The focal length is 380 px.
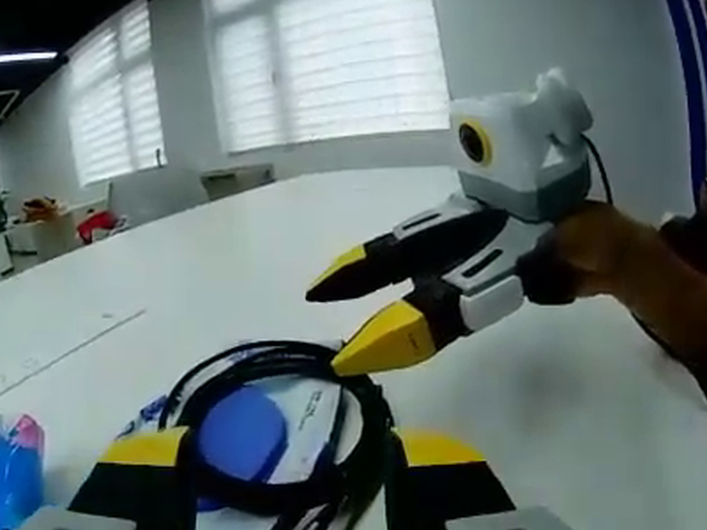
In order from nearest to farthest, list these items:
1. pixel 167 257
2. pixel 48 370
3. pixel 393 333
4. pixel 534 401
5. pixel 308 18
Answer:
1. pixel 393 333
2. pixel 534 401
3. pixel 48 370
4. pixel 167 257
5. pixel 308 18

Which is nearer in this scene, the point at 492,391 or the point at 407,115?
the point at 492,391

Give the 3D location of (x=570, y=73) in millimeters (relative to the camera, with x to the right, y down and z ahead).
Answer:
(1248, -1036, 1631)

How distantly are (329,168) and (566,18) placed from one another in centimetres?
179.7

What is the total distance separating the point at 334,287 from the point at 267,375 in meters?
0.08

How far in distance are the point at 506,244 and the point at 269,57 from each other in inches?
100.83

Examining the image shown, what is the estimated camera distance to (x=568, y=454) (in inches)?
6.49

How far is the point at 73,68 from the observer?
2880 mm

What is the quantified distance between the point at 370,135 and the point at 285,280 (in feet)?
6.34

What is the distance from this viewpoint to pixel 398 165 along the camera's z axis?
7.201 feet

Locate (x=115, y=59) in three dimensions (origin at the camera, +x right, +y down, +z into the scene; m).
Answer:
(-2.206, -2.004, 2.654)

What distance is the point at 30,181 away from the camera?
3.75 metres

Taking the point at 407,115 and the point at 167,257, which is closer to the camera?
the point at 167,257

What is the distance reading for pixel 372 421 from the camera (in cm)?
19.1

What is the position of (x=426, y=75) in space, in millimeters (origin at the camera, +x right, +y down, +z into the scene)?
(460, -1098, 1967)

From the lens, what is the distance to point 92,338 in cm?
33.0

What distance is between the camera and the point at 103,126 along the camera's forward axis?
298.0cm

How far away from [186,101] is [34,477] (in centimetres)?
304.2

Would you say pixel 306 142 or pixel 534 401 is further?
pixel 306 142

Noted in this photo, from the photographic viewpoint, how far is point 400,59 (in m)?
1.98

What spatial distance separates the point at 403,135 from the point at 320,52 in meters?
0.77

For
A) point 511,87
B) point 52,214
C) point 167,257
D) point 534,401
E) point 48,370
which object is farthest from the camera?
point 52,214

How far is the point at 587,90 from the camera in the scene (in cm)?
162.5
